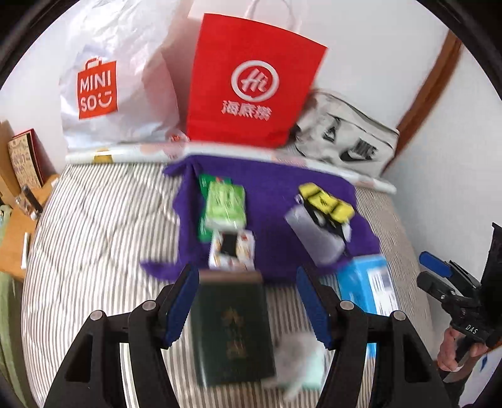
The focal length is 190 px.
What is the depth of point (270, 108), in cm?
33.9
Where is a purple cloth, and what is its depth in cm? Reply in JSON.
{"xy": [270, 185], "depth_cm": 35.4}
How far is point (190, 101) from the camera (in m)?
0.305
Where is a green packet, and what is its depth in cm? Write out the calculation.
Pixel: (225, 213)
Opposite edges: (206, 204), (244, 208)
Size in the image = √((244 - 206)² + (208 - 204)²) = 38 px
Real size ≈ 5.3 cm
Depth = focal length · real size / size in the image = 190 · 5.3 / 38 = 26.5 cm
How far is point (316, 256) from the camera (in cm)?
29.1
